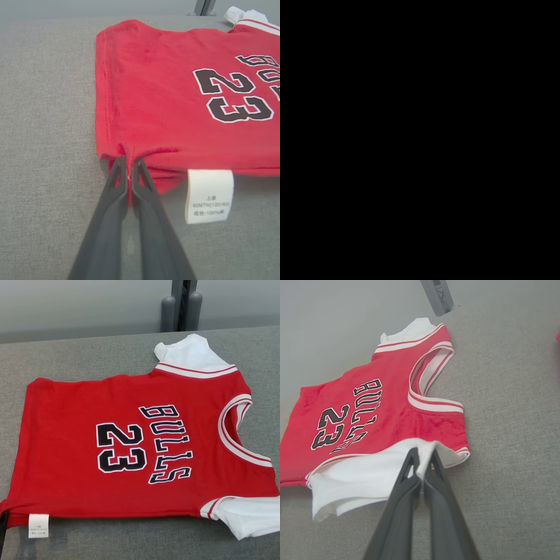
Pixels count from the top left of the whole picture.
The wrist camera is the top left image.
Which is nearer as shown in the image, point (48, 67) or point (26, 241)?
point (26, 241)

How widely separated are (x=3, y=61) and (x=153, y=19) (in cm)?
26.9

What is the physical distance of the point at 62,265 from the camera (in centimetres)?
15.8

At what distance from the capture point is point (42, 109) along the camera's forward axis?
231mm

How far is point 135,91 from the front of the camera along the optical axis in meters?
0.239

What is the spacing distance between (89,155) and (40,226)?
8.3cm

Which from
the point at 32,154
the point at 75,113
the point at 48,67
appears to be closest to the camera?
the point at 32,154

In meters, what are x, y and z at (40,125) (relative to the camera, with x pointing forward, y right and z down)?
(0.218, -0.116, -0.017)

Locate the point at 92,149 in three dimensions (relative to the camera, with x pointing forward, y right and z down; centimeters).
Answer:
(20.9, -5.3, 1.0)

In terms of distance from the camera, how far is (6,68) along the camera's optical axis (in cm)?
26.7

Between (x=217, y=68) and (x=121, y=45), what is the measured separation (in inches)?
5.62

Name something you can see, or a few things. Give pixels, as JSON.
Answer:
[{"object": "white tag", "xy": [210, 196]}]

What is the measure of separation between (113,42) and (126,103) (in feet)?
0.391

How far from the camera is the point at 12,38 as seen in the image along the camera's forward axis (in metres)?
0.310

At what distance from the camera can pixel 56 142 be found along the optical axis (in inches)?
8.24

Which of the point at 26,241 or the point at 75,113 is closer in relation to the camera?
the point at 26,241

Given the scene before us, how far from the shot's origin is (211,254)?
0.581 ft

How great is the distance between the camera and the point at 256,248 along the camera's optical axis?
0.183m
